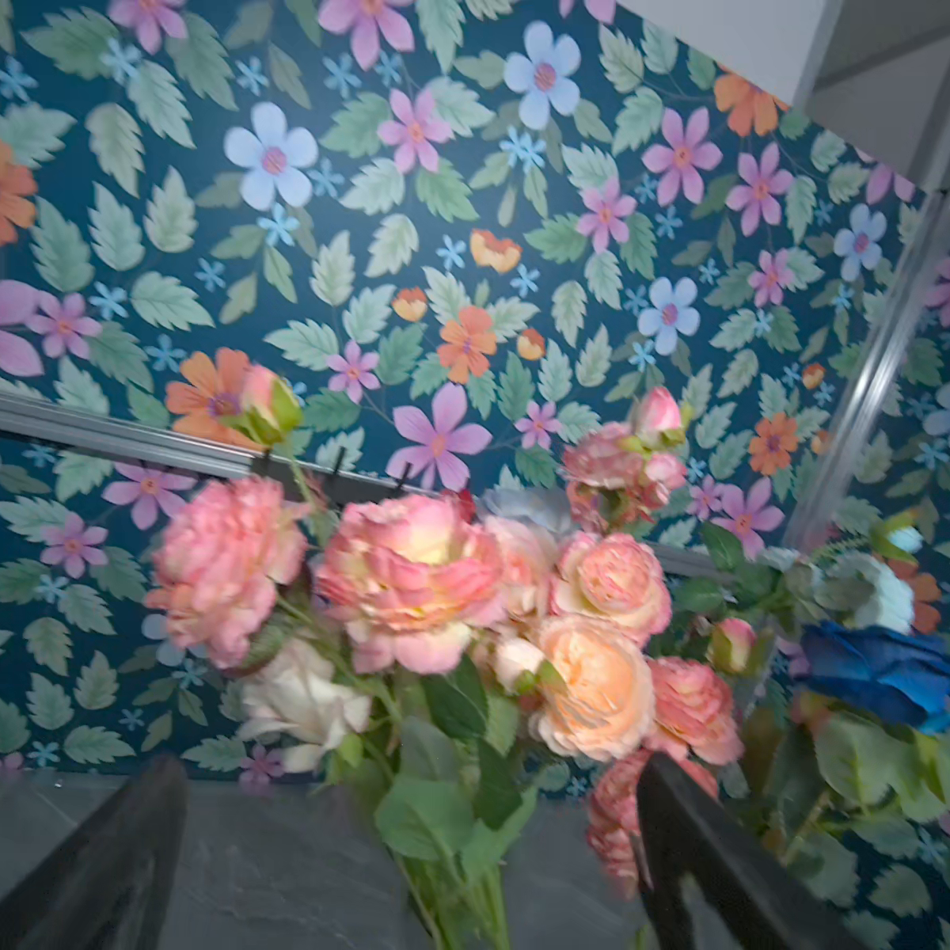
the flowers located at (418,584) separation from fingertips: 3.6 in
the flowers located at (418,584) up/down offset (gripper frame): down: 1.1 in
